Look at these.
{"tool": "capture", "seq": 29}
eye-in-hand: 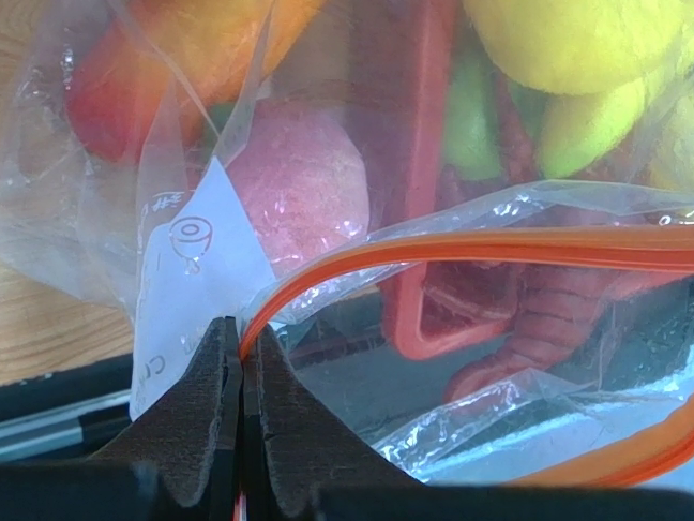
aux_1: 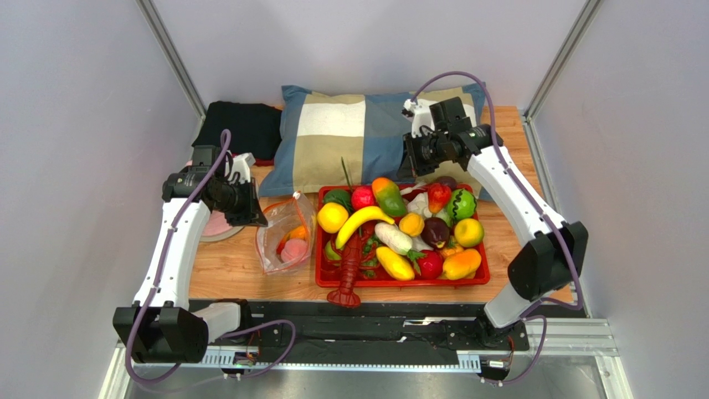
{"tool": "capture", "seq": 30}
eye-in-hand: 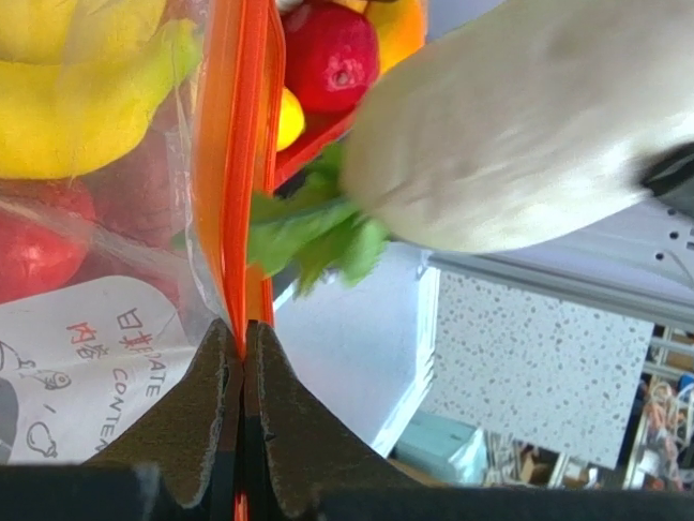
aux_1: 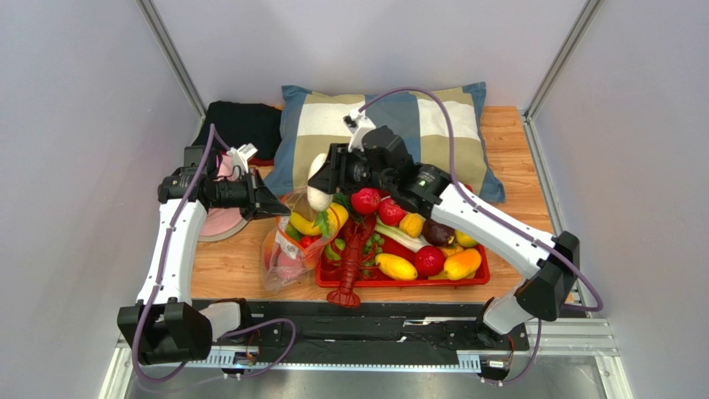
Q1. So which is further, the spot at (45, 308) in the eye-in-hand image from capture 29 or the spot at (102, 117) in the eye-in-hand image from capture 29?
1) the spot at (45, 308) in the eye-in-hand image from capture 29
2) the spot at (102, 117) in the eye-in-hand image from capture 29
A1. 1

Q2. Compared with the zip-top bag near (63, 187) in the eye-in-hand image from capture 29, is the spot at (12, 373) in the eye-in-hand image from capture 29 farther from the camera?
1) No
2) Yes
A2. 2

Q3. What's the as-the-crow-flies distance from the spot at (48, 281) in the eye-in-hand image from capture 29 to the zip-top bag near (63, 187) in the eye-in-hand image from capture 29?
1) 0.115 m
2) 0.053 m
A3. 2

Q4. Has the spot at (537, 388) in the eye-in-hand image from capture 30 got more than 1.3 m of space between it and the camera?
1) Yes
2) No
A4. 1

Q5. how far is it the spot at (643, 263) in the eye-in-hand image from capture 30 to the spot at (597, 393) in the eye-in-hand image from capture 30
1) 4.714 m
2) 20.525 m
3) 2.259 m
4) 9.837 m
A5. 3

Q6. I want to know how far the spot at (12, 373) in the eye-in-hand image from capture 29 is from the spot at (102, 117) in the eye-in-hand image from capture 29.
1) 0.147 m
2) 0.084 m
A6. 1

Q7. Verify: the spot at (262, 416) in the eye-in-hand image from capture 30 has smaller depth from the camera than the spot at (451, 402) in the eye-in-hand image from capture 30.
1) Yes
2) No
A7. 1

